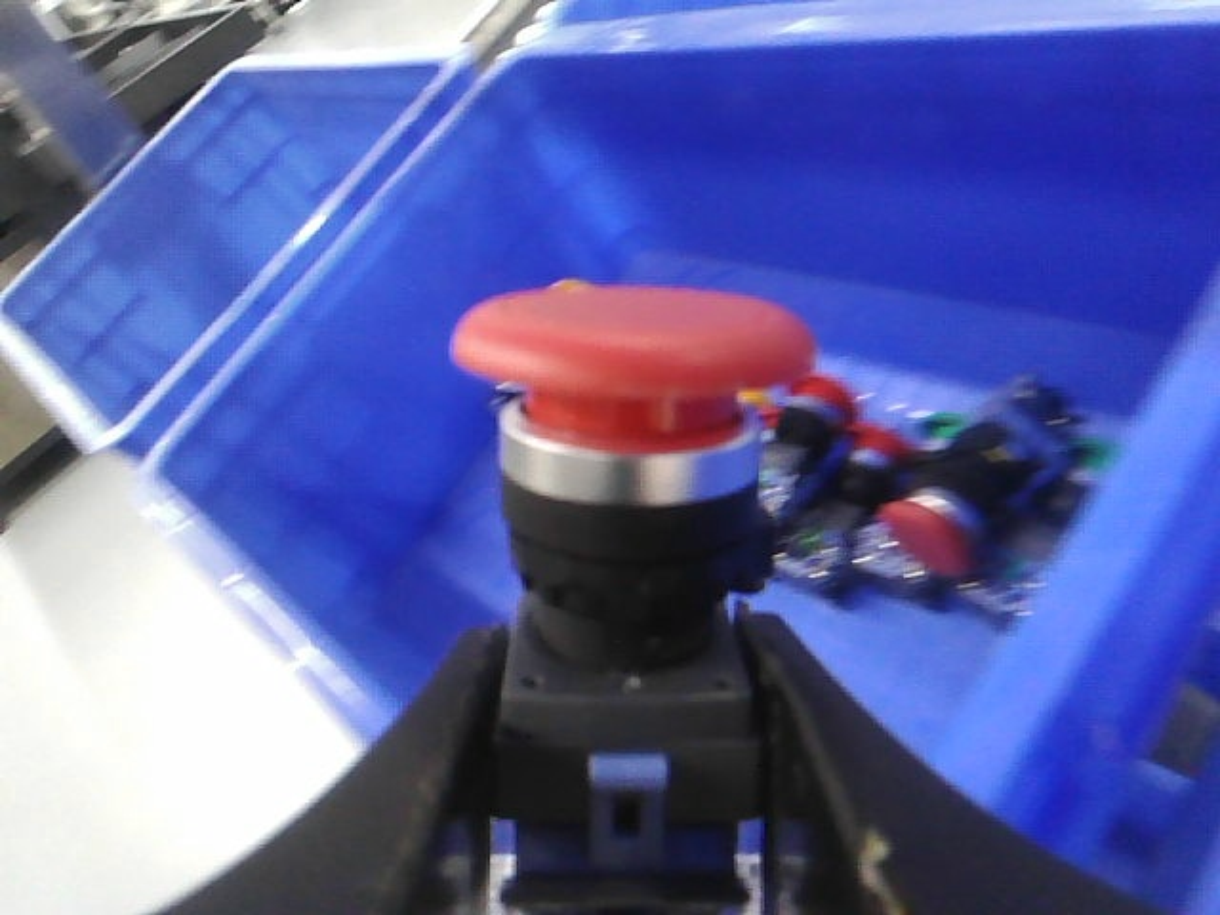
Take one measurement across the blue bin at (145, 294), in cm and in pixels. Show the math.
Real size ≈ 32.5 cm
Edge pixels: (47, 403), (349, 61)
Apparent size = √((349 − 47)² + (403 − 61)²) = 456 px
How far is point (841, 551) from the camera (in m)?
0.393
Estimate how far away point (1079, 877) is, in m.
0.064
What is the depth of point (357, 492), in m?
0.546
